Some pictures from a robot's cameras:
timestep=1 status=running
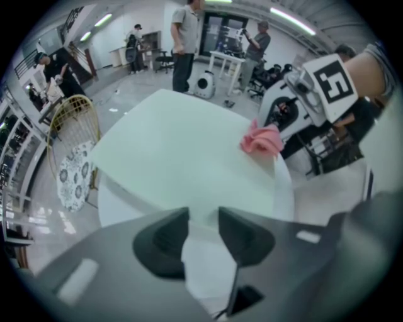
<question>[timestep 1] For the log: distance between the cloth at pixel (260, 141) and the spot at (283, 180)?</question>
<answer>7.2 in</answer>
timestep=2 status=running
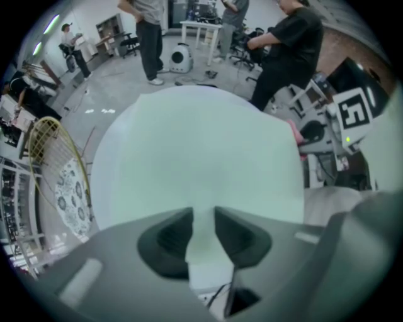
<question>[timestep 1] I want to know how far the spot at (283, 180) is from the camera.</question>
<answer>8.6 in</answer>
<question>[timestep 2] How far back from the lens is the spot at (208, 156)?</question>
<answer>5.3 in</answer>
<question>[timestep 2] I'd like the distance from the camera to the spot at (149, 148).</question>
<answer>4.9 in</answer>
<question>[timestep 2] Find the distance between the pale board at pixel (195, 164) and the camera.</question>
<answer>5.2 in</answer>
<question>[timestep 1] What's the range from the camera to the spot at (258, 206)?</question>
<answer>4.6 in</answer>
